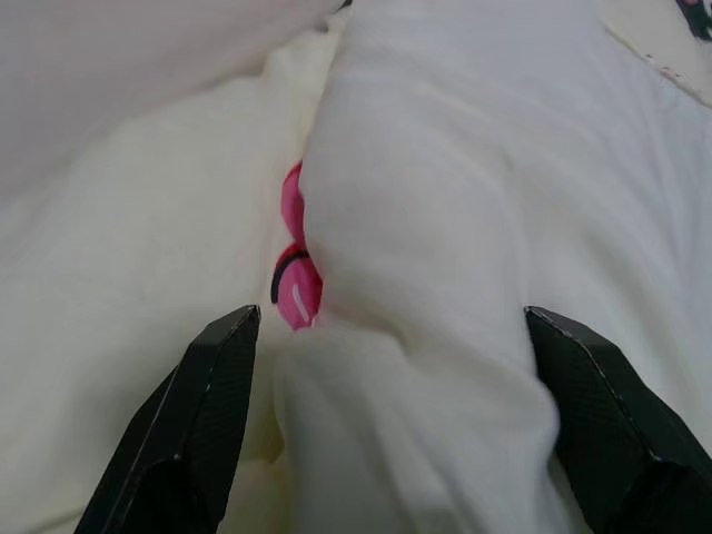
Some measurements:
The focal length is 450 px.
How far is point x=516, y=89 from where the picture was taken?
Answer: Around 15.3 centimetres.
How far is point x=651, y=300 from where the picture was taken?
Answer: Around 11.7 centimetres.
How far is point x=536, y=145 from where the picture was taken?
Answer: Around 13.6 centimetres.
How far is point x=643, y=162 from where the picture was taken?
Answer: Around 15.7 centimetres.
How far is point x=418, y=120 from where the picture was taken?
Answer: Around 12.8 centimetres.
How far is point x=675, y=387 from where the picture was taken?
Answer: Around 11.0 centimetres.
